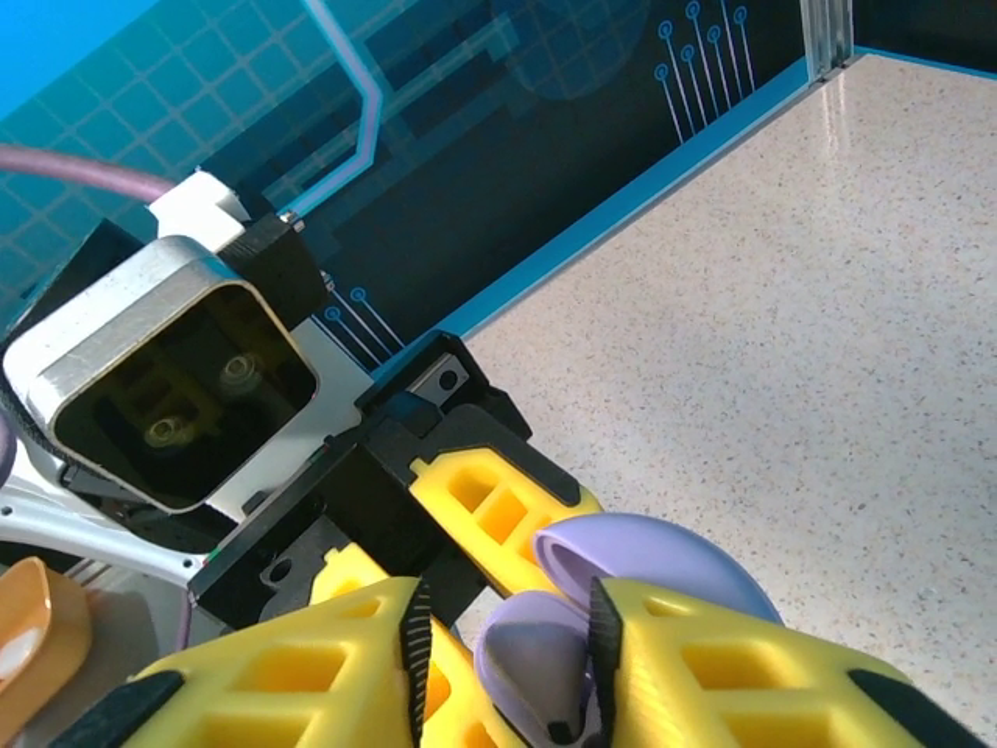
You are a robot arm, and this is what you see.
Q: I need the open lid near [662, 558] lined up with the gripper without moving the gripper. Should I move it left or right, as it appears in the image?
A: Left.
Q: what move in the camera's directions, left/right, up/down and forward/back, gets the earbud near [538, 667] to where the open lid near [662, 558] is?
A: 1.8 centimeters to the right, 1.9 centimeters up and 0.5 centimeters back.
